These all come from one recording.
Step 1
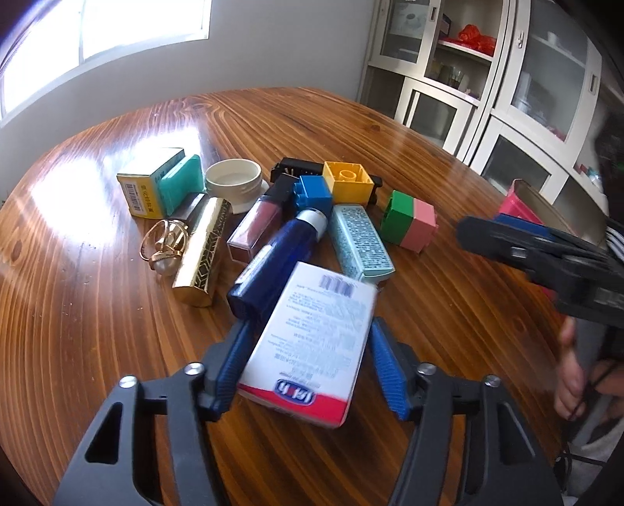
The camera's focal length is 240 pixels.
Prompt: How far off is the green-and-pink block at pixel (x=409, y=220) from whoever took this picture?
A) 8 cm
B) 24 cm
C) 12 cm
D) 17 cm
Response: D)

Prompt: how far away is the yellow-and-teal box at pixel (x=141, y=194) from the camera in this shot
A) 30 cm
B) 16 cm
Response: B)

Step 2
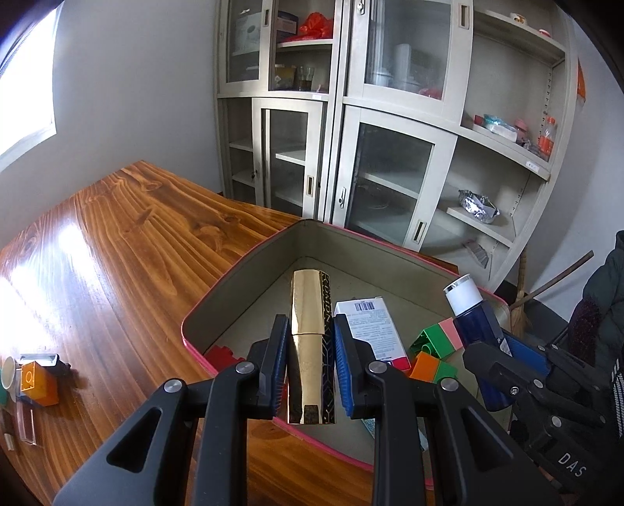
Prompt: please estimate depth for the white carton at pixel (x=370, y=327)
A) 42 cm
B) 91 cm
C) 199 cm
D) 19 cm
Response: D)

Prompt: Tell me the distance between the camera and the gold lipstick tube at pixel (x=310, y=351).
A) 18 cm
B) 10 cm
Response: B)

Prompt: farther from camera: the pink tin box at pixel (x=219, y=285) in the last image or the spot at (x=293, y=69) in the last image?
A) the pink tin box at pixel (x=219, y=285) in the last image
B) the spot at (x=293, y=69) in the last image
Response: B)

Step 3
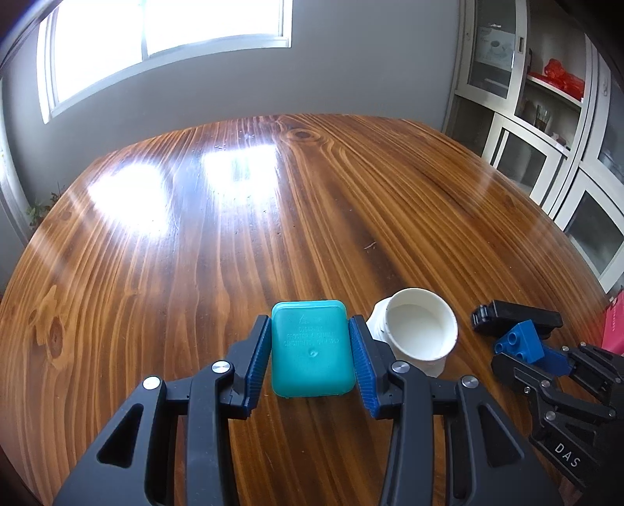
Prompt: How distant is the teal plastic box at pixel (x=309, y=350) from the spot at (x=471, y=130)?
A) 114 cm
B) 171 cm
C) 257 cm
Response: B)

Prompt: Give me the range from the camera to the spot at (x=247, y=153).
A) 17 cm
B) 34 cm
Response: B)

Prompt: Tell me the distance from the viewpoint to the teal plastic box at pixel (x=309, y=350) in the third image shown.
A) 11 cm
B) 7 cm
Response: A)

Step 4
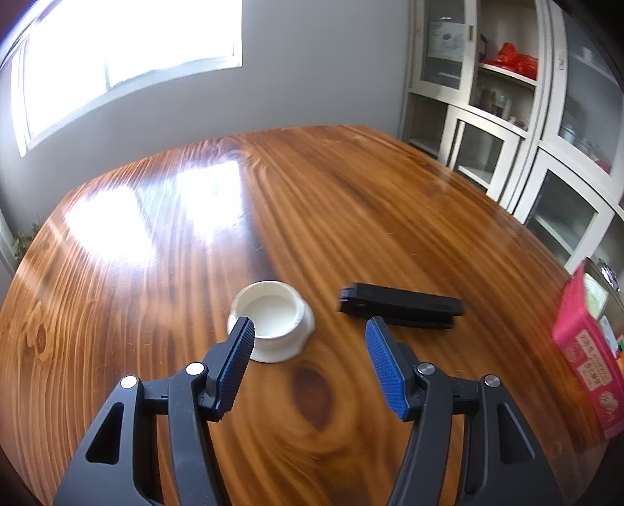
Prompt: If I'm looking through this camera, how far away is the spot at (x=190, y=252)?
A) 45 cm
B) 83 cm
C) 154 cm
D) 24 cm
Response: D)

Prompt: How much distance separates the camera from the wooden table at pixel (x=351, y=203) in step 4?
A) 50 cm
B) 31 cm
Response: B)

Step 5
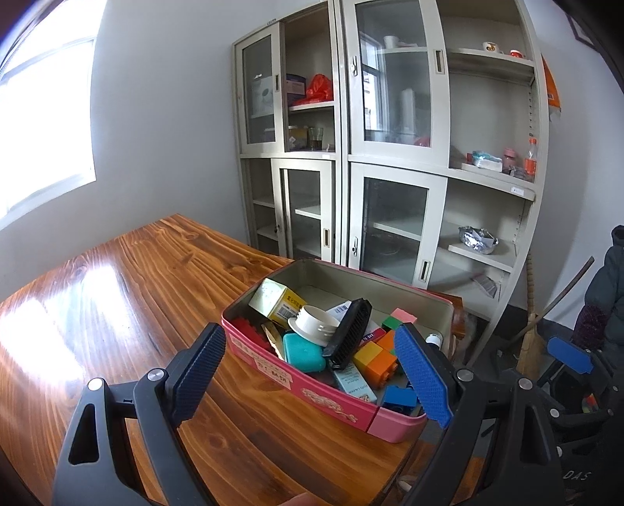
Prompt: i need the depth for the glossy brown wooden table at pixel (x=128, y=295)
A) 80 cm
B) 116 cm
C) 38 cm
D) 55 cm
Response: C)

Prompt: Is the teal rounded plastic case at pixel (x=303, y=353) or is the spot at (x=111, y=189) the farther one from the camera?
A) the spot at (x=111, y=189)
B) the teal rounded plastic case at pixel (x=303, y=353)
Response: A)

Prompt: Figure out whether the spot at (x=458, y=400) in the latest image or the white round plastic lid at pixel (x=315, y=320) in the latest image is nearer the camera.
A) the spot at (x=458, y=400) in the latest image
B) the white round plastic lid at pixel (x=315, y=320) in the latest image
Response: A)

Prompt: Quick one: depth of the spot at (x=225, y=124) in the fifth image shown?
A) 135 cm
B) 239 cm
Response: A)

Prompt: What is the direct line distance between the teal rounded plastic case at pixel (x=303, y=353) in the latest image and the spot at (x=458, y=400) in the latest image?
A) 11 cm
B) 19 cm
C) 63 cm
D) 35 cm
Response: B)

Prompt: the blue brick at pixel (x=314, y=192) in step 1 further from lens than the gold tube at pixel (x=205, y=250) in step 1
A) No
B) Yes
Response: B)

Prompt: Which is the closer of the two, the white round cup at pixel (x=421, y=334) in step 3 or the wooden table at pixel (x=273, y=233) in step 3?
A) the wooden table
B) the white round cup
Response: B)

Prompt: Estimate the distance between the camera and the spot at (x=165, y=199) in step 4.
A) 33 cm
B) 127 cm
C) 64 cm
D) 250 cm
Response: A)

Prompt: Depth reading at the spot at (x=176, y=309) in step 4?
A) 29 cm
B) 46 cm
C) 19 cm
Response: C)

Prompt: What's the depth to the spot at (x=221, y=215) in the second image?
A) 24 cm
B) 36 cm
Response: B)

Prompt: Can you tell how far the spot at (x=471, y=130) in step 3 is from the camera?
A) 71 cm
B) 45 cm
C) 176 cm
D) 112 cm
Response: D)

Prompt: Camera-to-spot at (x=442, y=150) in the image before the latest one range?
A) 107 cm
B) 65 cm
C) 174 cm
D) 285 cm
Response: A)

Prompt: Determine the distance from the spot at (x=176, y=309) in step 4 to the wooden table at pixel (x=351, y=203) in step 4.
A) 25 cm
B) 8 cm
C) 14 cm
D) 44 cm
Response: A)

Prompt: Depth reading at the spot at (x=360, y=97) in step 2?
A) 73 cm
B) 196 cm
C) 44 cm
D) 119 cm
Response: A)

